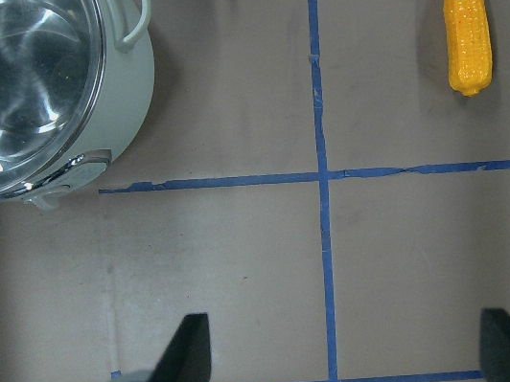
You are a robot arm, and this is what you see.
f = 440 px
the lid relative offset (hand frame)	9.6 inches to the left / 5.3 inches up / 9.8 inches forward
